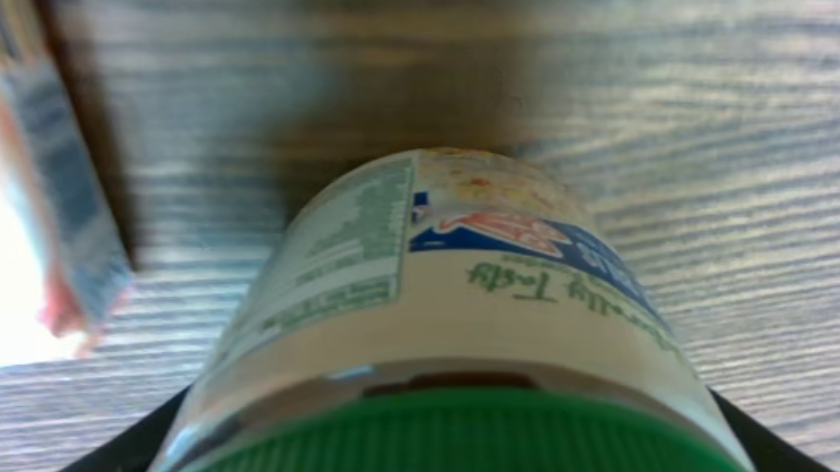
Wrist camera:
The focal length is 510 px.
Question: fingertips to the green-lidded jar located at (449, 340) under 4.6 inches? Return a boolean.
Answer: True

